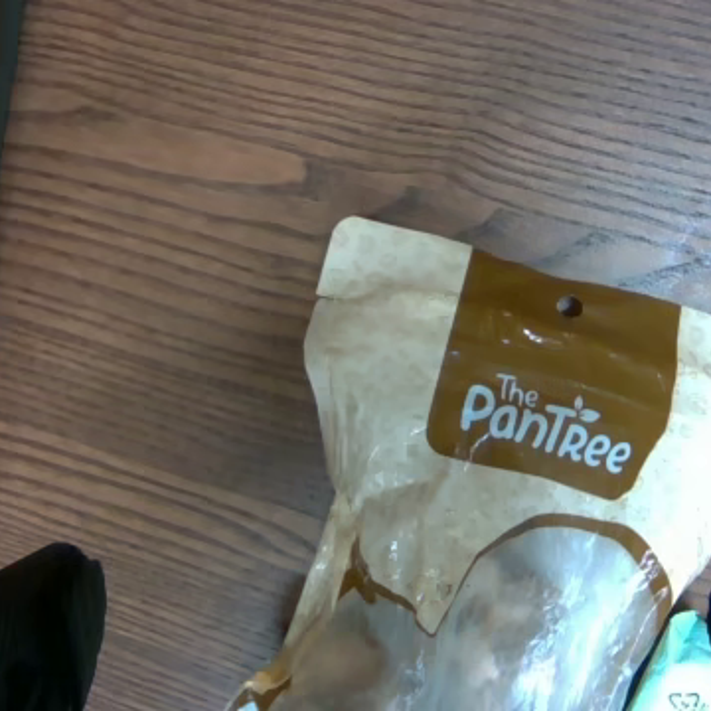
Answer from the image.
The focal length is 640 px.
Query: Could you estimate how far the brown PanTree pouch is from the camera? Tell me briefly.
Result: Roughly 182 millimeters from the viewpoint.
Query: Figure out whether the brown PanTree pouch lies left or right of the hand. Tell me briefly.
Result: That's right.
